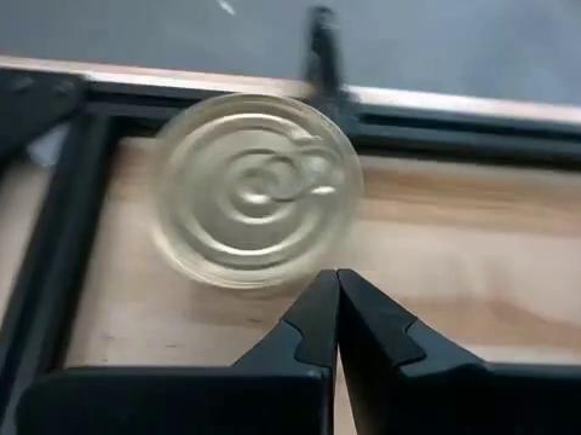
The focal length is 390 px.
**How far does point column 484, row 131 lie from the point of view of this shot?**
roughly 8.1in

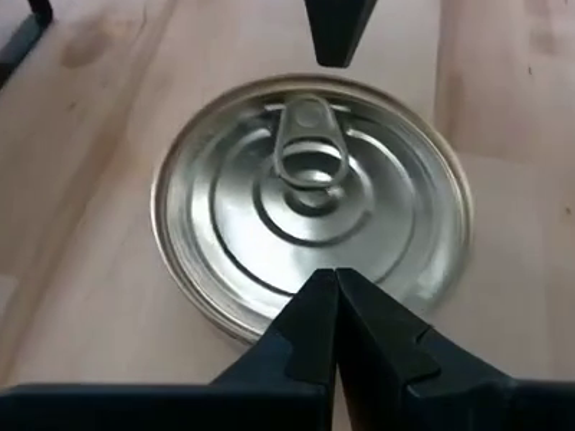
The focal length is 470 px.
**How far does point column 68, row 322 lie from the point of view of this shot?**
roughly 5.8in

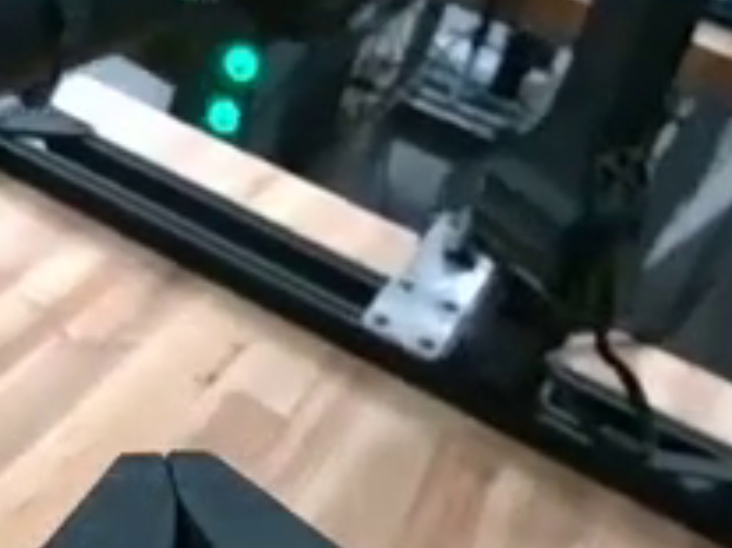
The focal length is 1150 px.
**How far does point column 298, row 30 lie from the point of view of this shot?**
roughly 16.6in

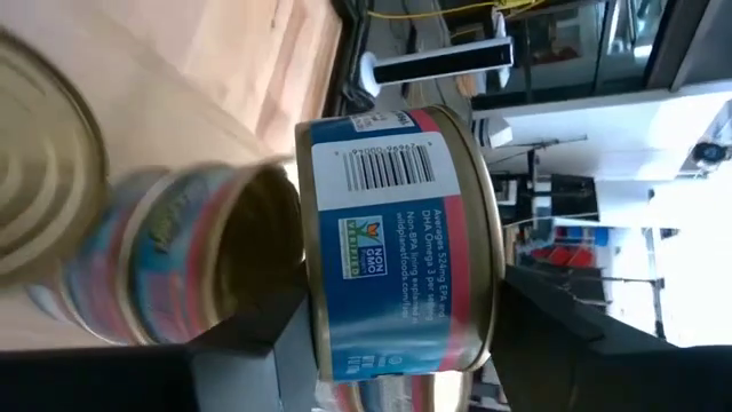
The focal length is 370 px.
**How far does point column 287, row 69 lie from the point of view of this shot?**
roughly 16.1in

